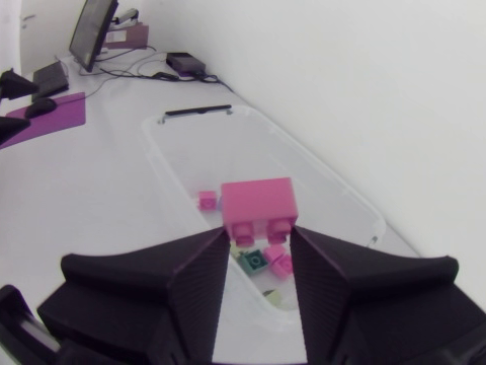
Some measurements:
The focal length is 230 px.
**Give me the width of the pink brick near (x=259, y=206), please.
1) 1.2 in 2) 0.6 in**
1

**distance camera the pink brick near (x=259, y=206)
1) 2.5 in 2) 1.7 in 3) 5.4 in 4) 3.7 in**
4

